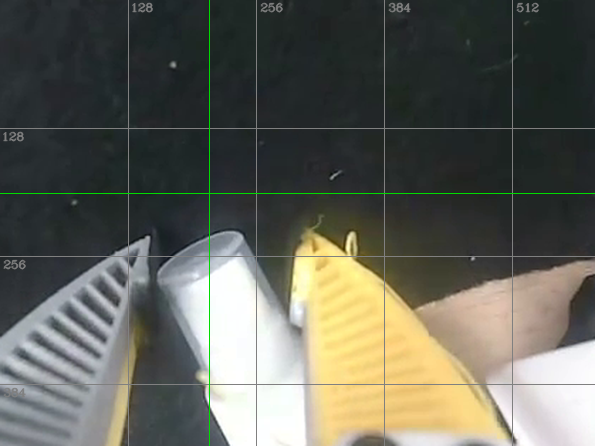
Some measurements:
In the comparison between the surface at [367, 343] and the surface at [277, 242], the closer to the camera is the surface at [367, 343].
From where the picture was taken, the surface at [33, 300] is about 128 mm away.
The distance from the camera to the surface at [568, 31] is 127 mm.
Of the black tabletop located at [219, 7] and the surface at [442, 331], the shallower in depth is the black tabletop located at [219, 7].
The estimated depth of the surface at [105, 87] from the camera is 114 mm.
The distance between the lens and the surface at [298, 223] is 133 mm.
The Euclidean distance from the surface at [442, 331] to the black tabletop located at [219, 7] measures 87 mm.
